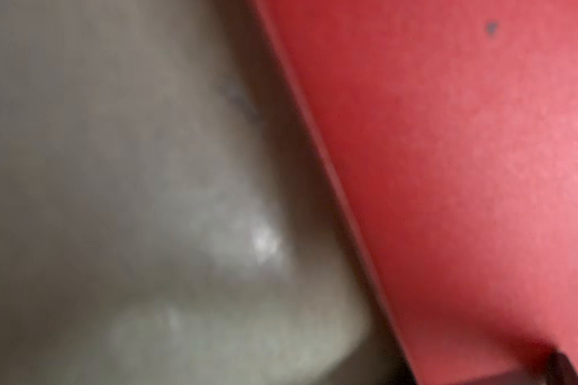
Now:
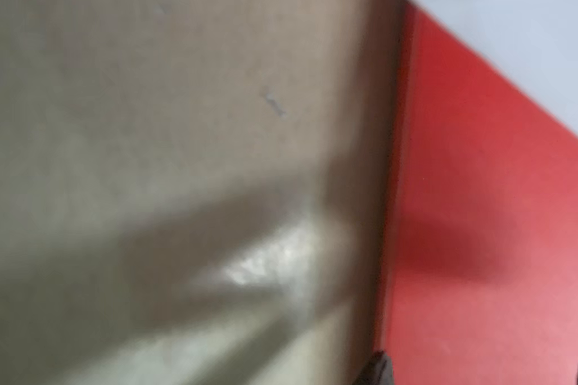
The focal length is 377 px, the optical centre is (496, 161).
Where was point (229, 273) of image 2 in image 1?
out of view
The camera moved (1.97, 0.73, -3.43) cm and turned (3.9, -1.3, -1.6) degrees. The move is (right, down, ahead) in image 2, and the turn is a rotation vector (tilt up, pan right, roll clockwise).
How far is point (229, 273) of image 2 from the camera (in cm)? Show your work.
In image 1: out of view, so can't triangulate
Depth ≈ 8.0 cm
